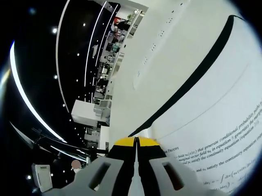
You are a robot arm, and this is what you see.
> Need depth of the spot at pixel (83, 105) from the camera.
4.026 metres
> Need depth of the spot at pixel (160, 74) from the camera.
0.137 metres
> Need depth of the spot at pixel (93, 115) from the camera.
3.889 metres
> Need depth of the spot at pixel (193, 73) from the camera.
0.073 metres
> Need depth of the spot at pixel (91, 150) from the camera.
0.456 metres
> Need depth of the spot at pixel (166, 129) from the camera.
0.082 metres
